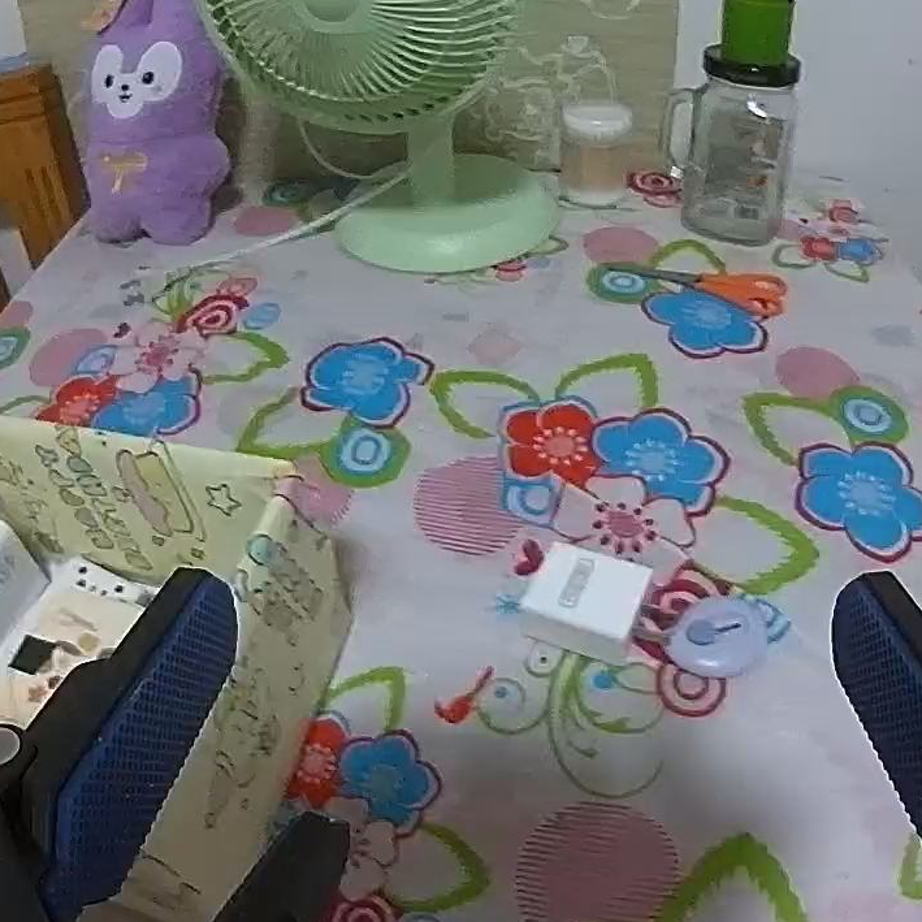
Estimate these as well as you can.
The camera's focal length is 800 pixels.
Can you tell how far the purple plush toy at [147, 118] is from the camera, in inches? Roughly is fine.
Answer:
22
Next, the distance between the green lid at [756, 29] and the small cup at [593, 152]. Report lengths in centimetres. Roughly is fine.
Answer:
17
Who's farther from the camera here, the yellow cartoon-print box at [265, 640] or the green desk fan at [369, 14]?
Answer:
green desk fan
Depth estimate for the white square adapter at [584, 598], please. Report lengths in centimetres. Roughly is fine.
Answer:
31
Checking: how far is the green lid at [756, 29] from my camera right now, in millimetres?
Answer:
502
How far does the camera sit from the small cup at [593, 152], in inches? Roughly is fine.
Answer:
24
